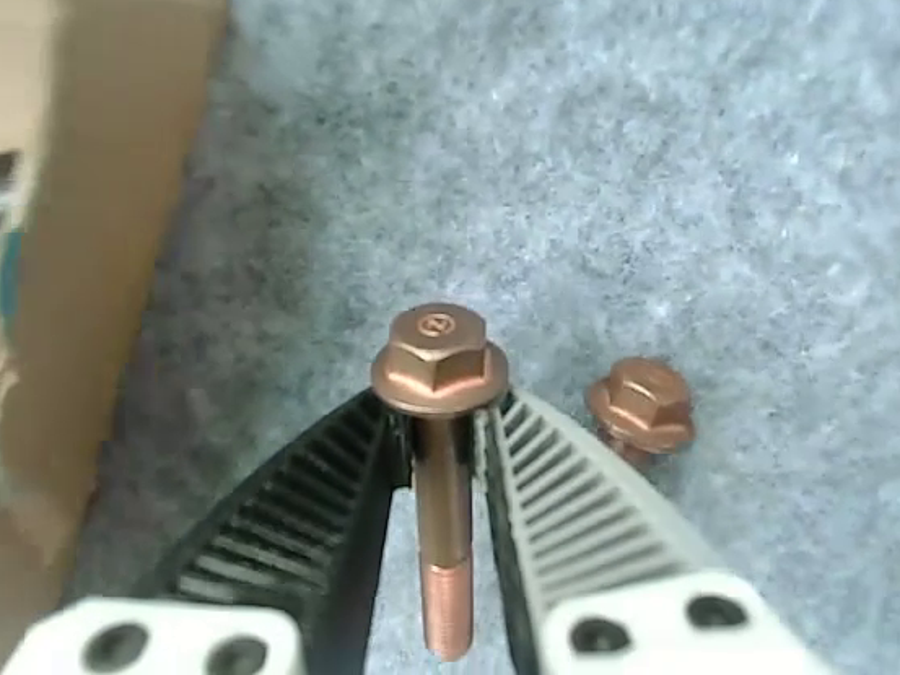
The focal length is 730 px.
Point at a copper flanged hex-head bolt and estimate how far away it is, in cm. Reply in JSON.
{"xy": [638, 405], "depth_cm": 13.4}
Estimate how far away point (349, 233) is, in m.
0.140
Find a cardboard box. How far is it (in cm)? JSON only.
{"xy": [82, 41], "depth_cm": 8.8}
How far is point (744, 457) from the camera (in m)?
0.148
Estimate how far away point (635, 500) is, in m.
0.094
